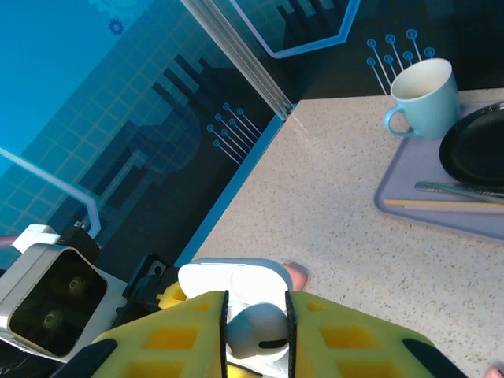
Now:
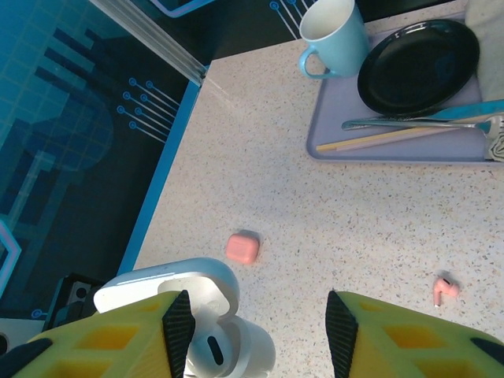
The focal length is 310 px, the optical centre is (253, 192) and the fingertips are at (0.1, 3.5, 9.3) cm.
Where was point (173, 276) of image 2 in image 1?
[245, 266]
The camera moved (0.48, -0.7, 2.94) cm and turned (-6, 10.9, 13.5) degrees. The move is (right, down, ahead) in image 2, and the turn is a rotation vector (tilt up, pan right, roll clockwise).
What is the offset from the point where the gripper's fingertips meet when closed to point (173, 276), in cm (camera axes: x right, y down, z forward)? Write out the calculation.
Match in image 1: (245, 266)
Lens distortion: small
With the camera's turn undone = (245, 266) rotated by (6, -10.9, -13.5) degrees = (200, 240)
Parallax in y = 240 - 276 = -36 px
Pixels from centre = 240 - 192 = 48 px
Depth = (focal length · move down - pixels from centre · move ahead) / parallax = (310 · (-0.7) - 48 · 2.94) / (-36) = (-217 - 141.12) / (-36) = -358.12 / (-36) = 9.9 cm
Right of the camera = (x - centre x) · depth / focal length = (173 - 253) · 9.9 / 310 = -2.6 cm
Down from the camera = (y - centre y) · depth / focal length = (276 - 192) · 9.9 / 310 = 2.7 cm
Offset = (right, down, depth) - fingertips = (-2.6, 2.7, 9.9) - (0.1, 3.5, 9.3) = (-2.7, -0.8, 0.6) cm
Between the fingers? maybe
